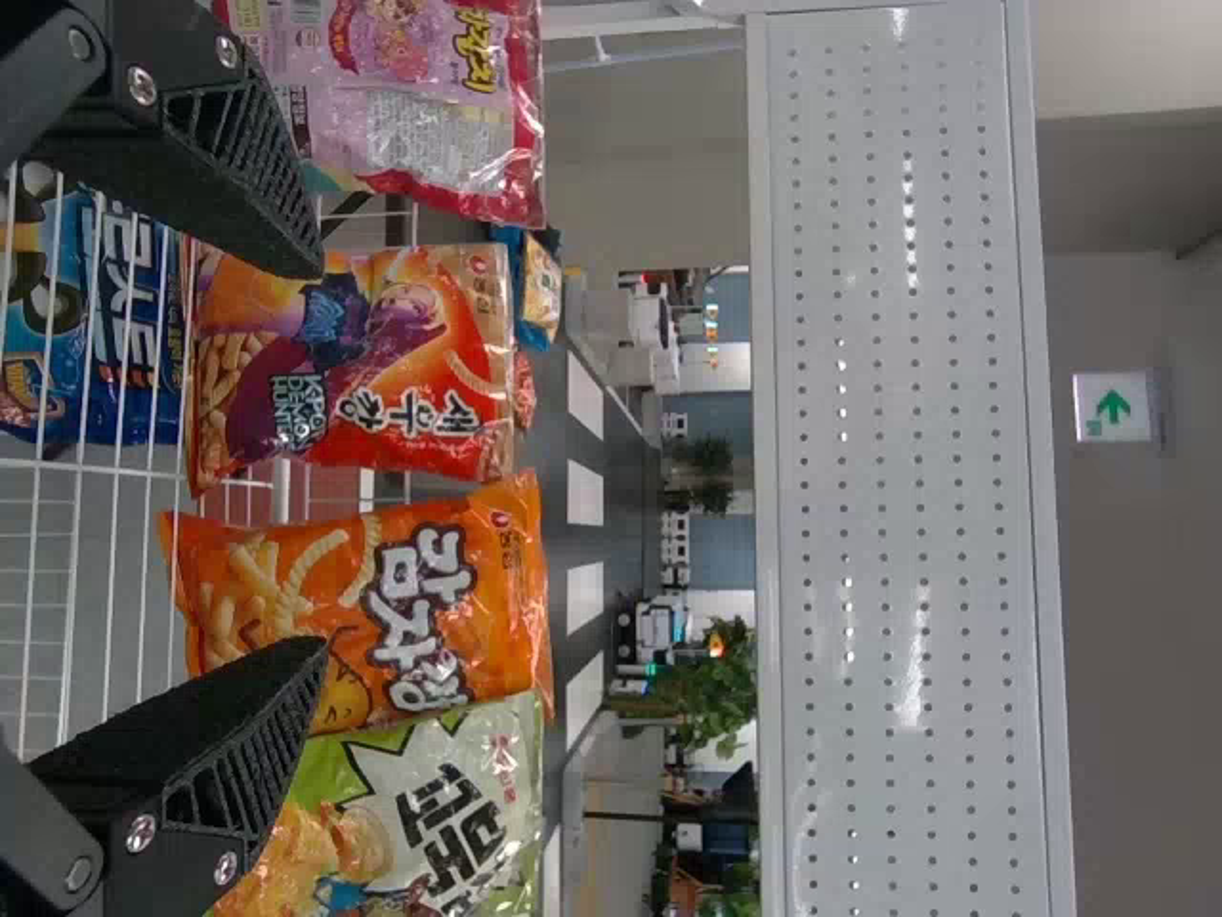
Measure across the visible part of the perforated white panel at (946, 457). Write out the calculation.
Physical size ~ 18.7 cm
Endpoints: (755, 462), (1053, 455)
Size in the image = sqrt((1053 - 755)**2 + (462 - 455)**2) = 298 px
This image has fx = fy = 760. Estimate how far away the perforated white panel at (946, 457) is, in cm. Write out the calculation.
Distance = focal length * physical size / size in the image = 760 * 18.7 / 298 = 47.7 cm
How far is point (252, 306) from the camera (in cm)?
44.2
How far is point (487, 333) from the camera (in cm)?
50.2
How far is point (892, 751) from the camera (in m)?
0.461
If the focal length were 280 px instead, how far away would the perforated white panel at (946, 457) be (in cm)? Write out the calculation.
Distance = focal length * physical size / size in the image = 280 * 18.7 / 298 = 17.6 cm
